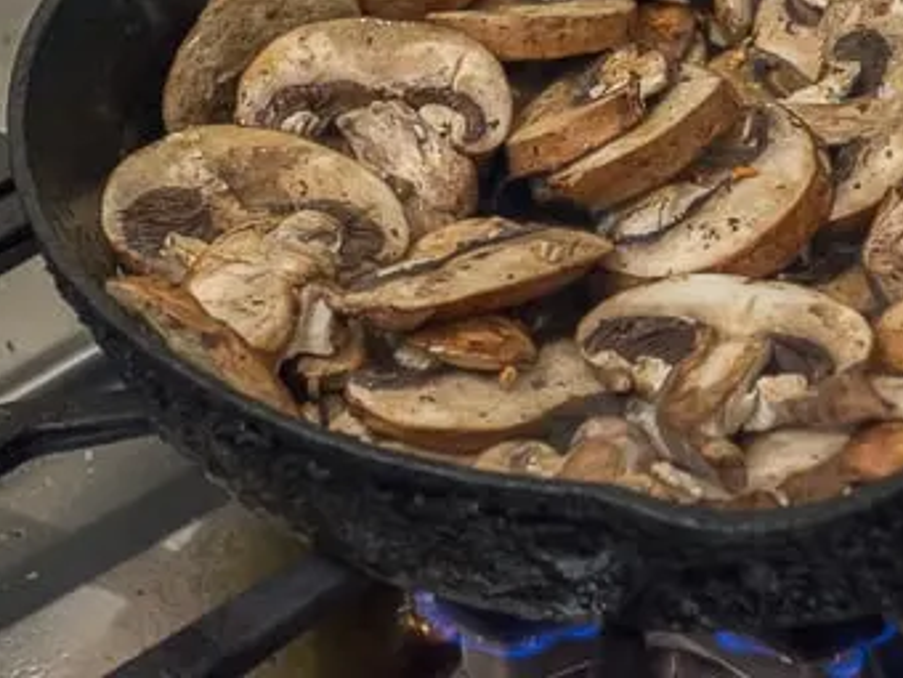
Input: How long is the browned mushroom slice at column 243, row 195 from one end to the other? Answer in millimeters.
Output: 63 mm.
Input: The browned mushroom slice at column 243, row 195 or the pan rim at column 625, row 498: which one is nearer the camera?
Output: The pan rim.
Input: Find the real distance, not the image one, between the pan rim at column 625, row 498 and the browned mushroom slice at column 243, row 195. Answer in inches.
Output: 7.4 in.
